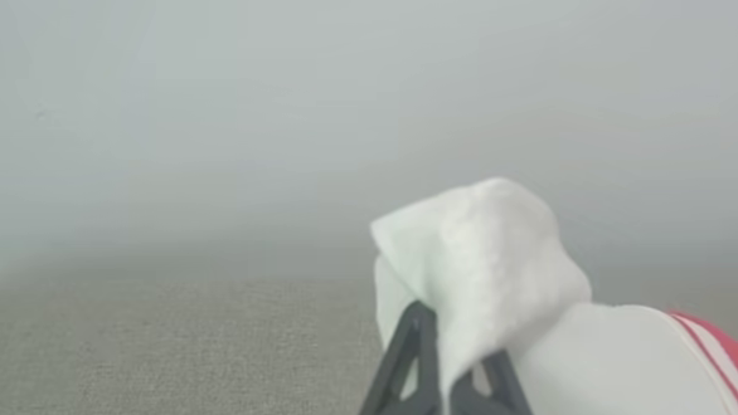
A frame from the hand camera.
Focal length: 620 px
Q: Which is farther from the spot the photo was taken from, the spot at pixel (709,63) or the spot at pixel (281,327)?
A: the spot at pixel (709,63)
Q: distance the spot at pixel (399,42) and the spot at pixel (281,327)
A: approximately 9.3 inches
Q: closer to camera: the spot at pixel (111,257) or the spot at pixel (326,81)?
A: the spot at pixel (326,81)
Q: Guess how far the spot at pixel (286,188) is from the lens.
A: approximately 22.8 inches
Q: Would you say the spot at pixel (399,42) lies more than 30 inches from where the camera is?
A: no
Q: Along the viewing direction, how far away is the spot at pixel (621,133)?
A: approximately 20.7 inches
